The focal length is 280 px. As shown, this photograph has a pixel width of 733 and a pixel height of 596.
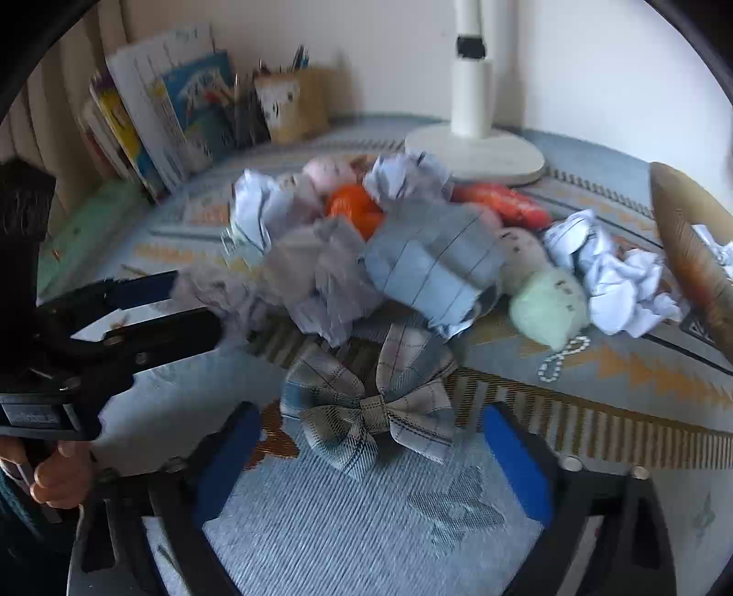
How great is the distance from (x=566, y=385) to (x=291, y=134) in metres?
0.429

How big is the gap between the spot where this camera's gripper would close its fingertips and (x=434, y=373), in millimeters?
32

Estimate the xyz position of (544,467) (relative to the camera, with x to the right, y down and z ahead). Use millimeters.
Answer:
(50, 42, 62)

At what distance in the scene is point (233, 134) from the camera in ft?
1.285

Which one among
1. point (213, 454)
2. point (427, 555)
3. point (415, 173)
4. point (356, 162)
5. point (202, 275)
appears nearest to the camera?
point (213, 454)

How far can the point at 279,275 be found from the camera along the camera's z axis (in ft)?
0.415

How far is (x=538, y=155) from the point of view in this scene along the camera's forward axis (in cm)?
22.7

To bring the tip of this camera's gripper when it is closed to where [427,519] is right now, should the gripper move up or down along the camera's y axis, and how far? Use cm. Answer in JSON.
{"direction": "down", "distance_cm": 4.7}

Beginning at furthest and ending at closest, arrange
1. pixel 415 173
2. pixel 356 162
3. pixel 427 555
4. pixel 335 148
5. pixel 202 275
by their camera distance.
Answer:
1. pixel 335 148
2. pixel 356 162
3. pixel 415 173
4. pixel 202 275
5. pixel 427 555

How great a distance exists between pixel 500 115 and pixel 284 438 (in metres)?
0.431

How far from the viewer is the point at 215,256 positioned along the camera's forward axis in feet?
0.711

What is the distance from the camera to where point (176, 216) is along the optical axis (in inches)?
11.44

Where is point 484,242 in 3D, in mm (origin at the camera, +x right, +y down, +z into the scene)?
(48, -34, 108)

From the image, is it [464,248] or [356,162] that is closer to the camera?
[464,248]

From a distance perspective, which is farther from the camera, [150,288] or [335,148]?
[335,148]

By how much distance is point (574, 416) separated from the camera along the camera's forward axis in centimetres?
10.9

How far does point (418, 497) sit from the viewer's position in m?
0.104

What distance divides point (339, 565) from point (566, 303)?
0.529 ft

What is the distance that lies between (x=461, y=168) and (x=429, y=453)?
9.12 inches

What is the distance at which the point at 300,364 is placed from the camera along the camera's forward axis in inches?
5.51

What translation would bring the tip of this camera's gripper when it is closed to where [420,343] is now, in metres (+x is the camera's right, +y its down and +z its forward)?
(0.023, -0.027, 0.002)

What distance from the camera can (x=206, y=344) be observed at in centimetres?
10.9

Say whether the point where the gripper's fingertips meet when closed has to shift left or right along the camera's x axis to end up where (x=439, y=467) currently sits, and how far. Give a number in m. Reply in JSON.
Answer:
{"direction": "right", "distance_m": 0.030}

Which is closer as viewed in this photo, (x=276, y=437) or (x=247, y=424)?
(x=247, y=424)

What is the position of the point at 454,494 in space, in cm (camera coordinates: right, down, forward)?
(3.7, 7.4, 10.2)

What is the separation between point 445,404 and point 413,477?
0.117 ft

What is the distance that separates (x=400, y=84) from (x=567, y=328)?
1.272 feet
